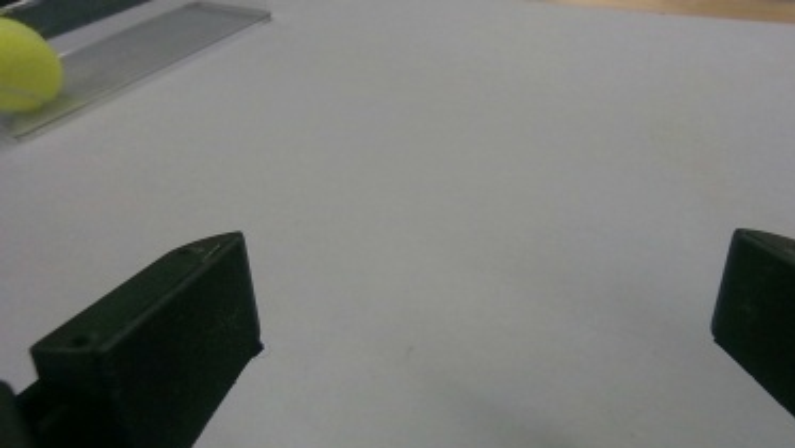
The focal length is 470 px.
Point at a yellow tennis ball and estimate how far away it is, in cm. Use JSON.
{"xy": [28, 60], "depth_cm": 34.2}
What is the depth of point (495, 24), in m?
0.381
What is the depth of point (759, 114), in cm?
23.7
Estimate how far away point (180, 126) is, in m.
0.330
